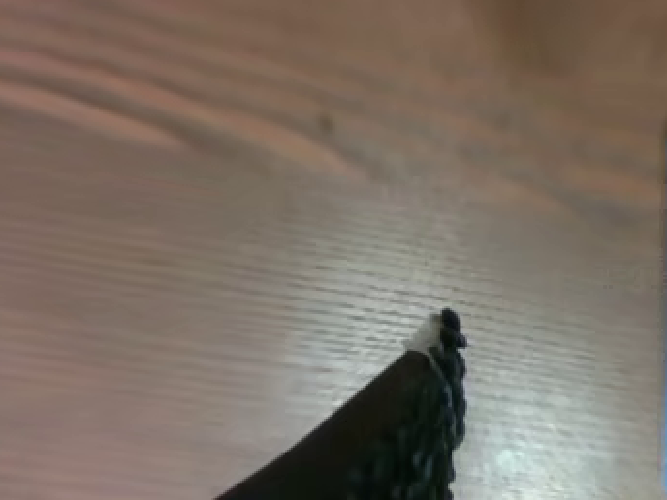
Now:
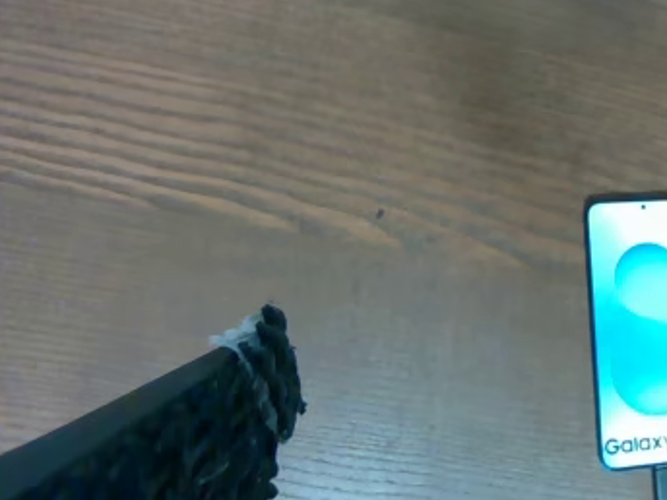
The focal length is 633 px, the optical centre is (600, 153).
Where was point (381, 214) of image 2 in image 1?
[327, 124]
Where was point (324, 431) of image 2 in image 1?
[267, 445]
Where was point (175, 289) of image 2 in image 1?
[0, 242]
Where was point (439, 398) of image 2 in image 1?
hidden
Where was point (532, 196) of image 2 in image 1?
[583, 99]
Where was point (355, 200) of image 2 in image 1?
[284, 100]
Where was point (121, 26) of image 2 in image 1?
out of view
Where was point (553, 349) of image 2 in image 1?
[608, 339]
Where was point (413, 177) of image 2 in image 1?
[381, 61]
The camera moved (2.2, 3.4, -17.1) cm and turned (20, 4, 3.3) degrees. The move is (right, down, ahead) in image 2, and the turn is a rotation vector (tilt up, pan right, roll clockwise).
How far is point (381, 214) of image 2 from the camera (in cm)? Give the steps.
In image 1: (327, 124)
Lens distortion: small
Without the rotation = (327, 124) rotated by (-20, -4, -3.3) degrees = (262, 373)
Disparity in y = 373 - 214 = 159 px
Pixels from centre = 373 - 153 = 220 px
Depth = (focal length × move down - pixels from centre × move ahead) / disparity = (633 × 3.4 - 220 × (-17.1)) / 159 = (2152.2 - (-3762)) / 159 = 5914.2 / 159 = 37.2 cm
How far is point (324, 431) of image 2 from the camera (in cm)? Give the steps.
In image 1: (267, 445)
Lens distortion: small
Without the rotation = (267, 445) rotated by (-20, -4, -3.3) degrees = (129, 837)
Disparity in y = 837 - 431 = 406 px
Pixels from centre = 837 - 153 = 684 px
Depth = (focal length × move down - pixels from centre × move ahead) / disparity = (633 × 3.4 - 684 × (-17.1)) / 406 = (2152.2 - (-11696.4)) / 406 = 13848.6 / 406 = 34.1 cm
